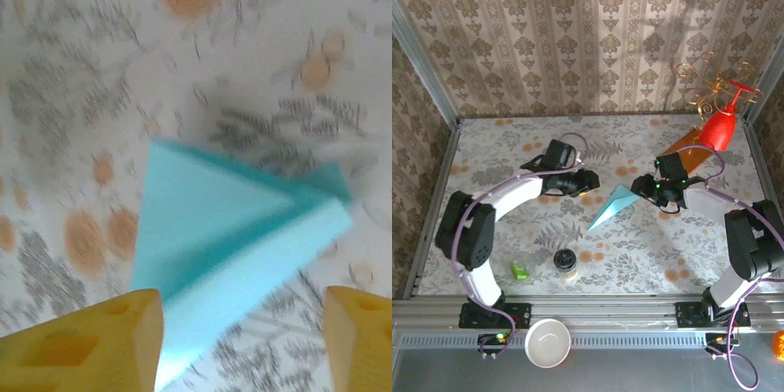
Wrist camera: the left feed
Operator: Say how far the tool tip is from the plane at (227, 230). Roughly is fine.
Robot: The distance separating the plane at (227, 230) from the fingertips is 0.05m.
